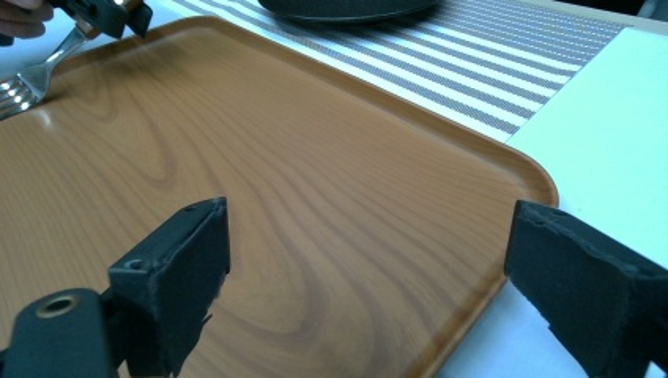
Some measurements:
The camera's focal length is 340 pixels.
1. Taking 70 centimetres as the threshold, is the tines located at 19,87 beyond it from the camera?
no
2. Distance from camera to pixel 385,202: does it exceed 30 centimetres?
no
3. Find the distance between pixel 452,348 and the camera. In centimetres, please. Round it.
approximately 12 centimetres
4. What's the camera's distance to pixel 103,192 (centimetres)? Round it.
approximately 20 centimetres
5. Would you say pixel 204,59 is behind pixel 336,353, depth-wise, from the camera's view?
yes
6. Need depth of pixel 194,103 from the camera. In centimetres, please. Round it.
approximately 26 centimetres
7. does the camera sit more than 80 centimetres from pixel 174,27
no
